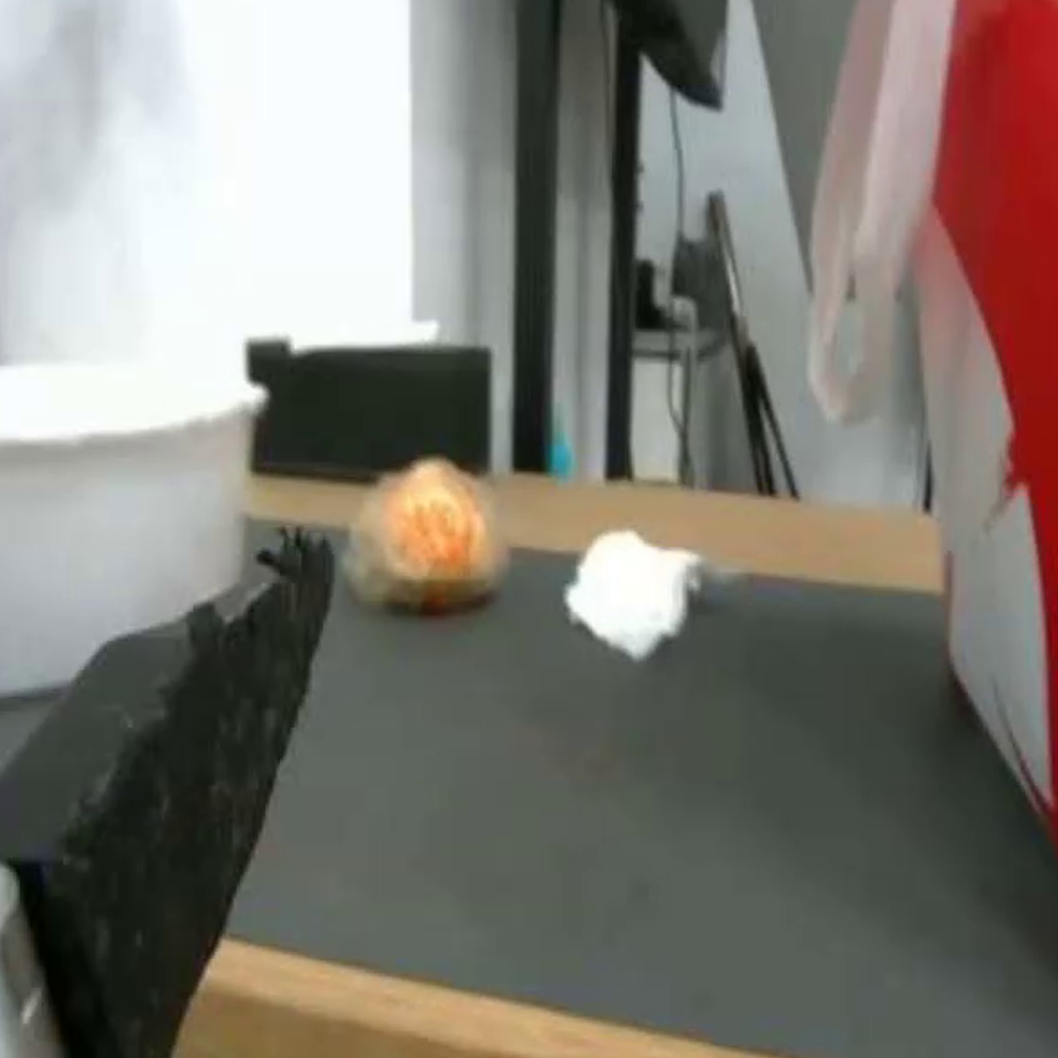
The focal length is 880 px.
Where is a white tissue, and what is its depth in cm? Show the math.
Pixel: (629, 589)
Edges: (576, 576), (685, 612)
Size in pixels = sqrt((685 - 576)^2 + (612 - 576)^2) = 115 px
True size ≈ 6.8 cm
Depth = focal length * true size / size in pixels = 880 * 6.8 / 115 = 52.0 cm
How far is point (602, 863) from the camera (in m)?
0.296
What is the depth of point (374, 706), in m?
0.396
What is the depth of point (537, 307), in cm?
102.5
